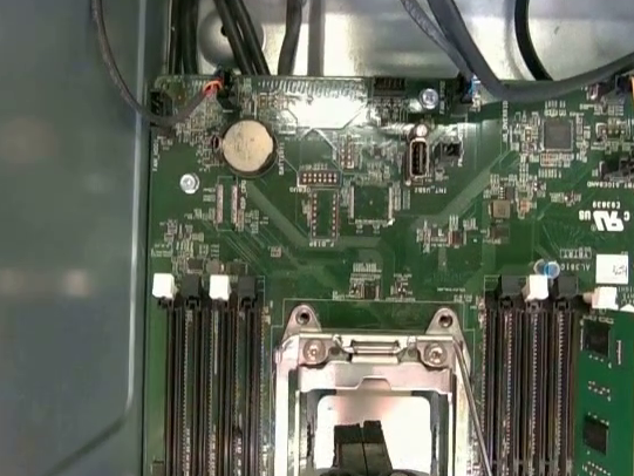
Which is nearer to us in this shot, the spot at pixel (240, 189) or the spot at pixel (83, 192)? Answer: the spot at pixel (83, 192)
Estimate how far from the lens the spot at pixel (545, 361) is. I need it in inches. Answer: ~6.8 inches
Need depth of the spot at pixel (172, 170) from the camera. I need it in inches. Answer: ~7.4 inches
